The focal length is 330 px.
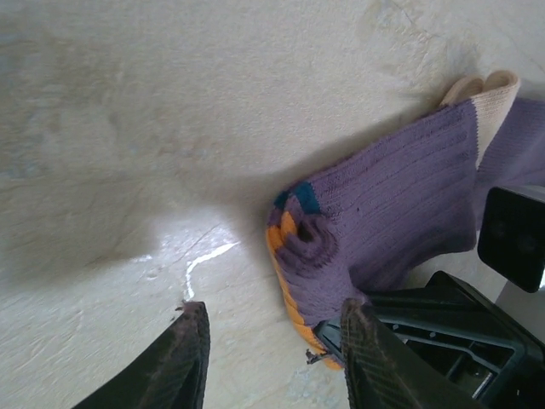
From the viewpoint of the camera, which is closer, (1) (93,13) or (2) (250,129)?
(1) (93,13)

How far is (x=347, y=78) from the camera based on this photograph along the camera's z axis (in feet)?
0.45

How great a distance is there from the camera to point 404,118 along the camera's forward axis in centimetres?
16.1

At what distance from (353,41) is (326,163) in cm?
5.0

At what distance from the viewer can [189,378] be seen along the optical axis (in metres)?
0.08

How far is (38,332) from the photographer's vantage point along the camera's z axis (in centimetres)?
10.5

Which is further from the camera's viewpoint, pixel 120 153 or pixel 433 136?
pixel 433 136

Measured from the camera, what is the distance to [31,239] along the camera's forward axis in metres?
0.10

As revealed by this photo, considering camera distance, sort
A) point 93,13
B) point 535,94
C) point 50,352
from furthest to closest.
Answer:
point 535,94 → point 50,352 → point 93,13

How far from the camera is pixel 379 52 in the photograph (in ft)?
0.46

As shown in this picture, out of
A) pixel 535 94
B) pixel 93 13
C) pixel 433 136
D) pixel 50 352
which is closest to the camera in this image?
pixel 93 13

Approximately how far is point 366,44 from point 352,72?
0.01 metres

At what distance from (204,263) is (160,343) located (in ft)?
0.19

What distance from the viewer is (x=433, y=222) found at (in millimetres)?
168

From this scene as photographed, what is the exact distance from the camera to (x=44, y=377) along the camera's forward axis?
0.11 meters

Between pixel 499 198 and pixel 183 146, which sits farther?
pixel 499 198

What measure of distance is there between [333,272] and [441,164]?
7.6cm

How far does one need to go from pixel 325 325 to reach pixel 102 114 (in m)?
0.12

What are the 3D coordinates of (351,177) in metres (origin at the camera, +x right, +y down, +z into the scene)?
(0.035, -0.011, 0.143)

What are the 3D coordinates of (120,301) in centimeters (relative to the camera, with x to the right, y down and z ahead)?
(-5.2, 3.5, 11.6)

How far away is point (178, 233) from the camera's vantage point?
0.12 m

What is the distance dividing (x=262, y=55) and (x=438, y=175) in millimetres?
100

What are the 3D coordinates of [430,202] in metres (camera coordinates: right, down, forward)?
(0.079, 0.000, 0.161)
